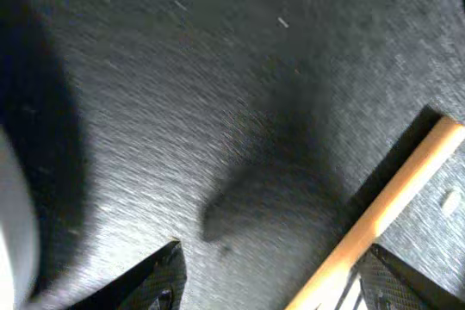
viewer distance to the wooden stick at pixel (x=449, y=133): 80 mm
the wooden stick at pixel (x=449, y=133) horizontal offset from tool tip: right 51 mm
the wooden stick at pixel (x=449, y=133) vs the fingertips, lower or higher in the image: higher
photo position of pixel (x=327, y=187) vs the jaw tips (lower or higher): higher
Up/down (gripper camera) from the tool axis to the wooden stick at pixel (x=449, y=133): up
